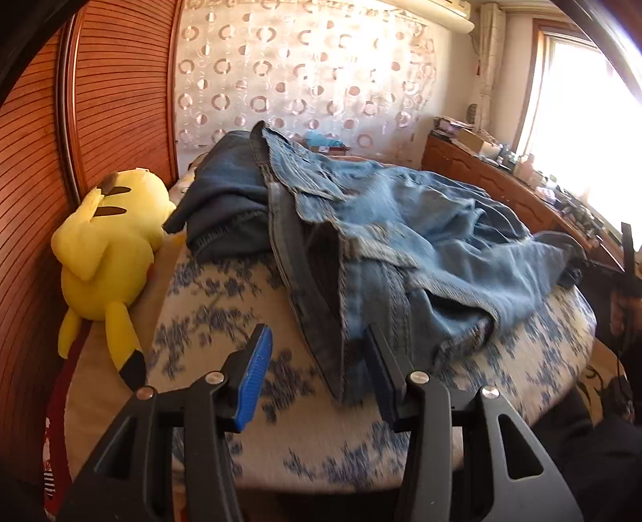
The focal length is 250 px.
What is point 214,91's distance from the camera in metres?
1.478

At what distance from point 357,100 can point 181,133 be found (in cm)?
152.8

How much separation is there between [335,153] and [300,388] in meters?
1.948

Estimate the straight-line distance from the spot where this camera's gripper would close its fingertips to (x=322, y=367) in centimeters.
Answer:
4.5

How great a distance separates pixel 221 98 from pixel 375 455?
2.202m

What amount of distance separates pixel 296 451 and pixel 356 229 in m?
0.138

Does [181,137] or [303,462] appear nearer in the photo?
[303,462]

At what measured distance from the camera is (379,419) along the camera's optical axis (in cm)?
13.7

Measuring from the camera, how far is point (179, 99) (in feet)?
4.699

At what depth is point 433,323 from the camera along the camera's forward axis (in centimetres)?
12.6

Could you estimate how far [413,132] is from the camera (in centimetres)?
195.0

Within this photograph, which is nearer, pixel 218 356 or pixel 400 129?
pixel 218 356

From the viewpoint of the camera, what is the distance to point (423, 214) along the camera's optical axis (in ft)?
1.049

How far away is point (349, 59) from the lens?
1.473 metres

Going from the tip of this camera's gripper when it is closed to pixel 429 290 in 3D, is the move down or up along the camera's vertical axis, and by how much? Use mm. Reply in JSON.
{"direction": "up", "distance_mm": 21}

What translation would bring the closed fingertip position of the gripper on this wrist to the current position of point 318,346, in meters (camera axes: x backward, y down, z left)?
(-0.039, 0.022, 0.000)

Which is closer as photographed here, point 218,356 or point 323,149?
point 218,356

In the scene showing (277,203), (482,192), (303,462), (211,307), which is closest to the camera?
(303,462)

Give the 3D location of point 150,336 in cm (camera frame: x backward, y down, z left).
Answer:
(-36.1, 12.8, 30.9)

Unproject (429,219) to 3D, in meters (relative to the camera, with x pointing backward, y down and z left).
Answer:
(-0.310, -0.065, -0.152)

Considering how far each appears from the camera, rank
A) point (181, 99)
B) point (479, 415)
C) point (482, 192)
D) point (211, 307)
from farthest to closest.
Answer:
point (181, 99) → point (482, 192) → point (211, 307) → point (479, 415)

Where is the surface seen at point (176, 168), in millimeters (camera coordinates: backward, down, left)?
(-1069, -516, 752)

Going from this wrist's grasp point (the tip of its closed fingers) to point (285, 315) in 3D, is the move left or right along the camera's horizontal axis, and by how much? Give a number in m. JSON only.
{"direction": "left", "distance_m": 0.026}

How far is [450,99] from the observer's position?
1.748m

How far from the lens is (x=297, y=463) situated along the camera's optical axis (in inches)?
4.29

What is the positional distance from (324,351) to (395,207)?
245 mm

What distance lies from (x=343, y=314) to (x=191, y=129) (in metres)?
2.209
